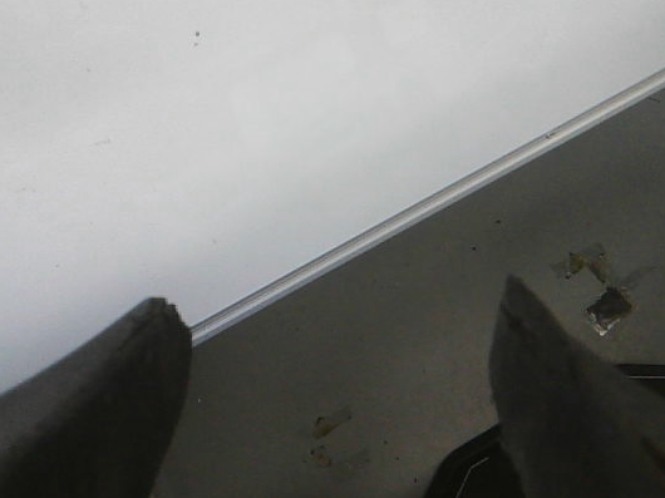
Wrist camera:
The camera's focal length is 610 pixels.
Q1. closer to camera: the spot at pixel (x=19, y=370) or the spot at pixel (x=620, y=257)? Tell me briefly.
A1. The spot at pixel (x=19, y=370) is closer to the camera.

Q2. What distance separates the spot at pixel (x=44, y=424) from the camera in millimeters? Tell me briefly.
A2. Roughly 75 millimetres from the viewpoint.

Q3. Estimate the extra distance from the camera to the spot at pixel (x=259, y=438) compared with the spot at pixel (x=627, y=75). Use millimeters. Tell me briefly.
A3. I'd say 632 millimetres.

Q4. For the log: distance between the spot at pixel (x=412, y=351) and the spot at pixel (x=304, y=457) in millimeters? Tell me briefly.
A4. About 249 millimetres apart.

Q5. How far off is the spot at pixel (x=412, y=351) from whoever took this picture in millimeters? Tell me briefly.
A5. It's roughly 1077 millimetres from the lens.

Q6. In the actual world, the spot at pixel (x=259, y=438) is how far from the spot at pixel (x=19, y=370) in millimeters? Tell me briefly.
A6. I'd say 713 millimetres.

